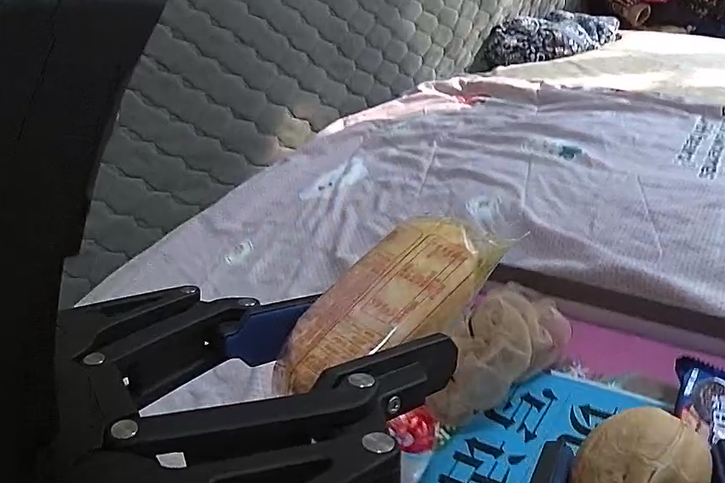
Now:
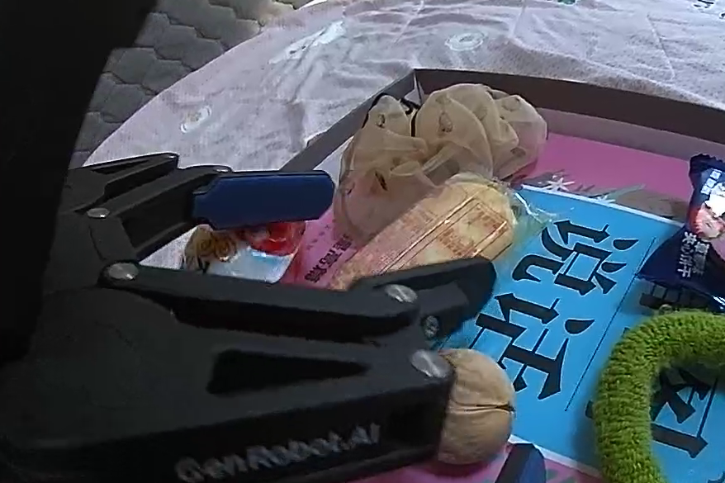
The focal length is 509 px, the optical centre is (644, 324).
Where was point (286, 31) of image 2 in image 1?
[311, 161]
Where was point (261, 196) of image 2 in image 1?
moved
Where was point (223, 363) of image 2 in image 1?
on the gripper
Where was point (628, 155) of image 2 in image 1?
[629, 342]
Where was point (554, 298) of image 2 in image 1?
hidden
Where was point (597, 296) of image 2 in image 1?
hidden
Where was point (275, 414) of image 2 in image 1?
on the gripper
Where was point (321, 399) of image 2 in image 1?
on the gripper
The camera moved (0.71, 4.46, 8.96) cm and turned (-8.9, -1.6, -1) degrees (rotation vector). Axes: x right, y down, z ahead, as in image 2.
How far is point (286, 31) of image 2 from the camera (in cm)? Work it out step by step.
Same point in image 1: (311, 161)
Lens distortion: too large to triangulate
Depth ≈ 39.9 cm
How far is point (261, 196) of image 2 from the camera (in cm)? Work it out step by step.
Same point in image 1: it moved, so can't triangulate
Depth ≈ 13.0 cm
